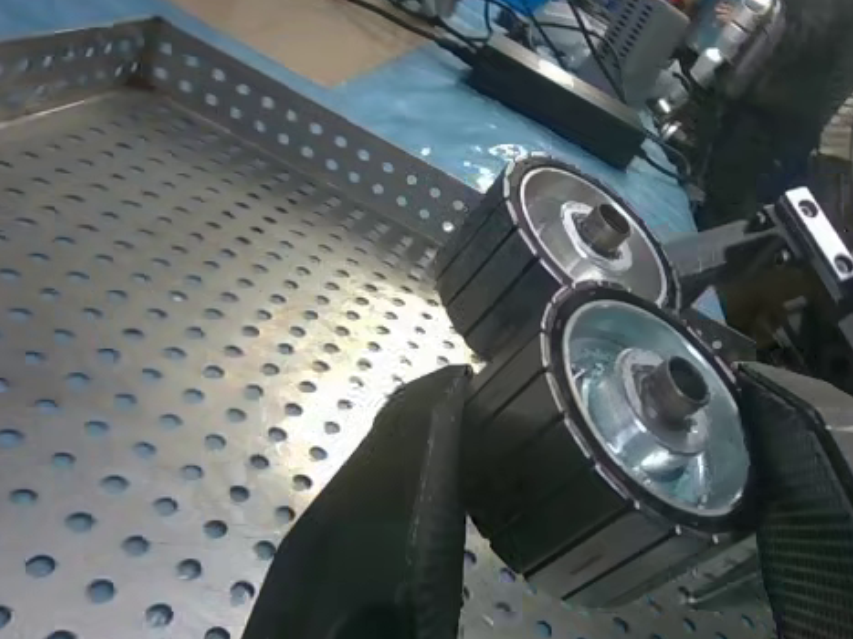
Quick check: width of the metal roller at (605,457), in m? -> 0.043
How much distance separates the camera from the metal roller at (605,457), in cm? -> 8.3
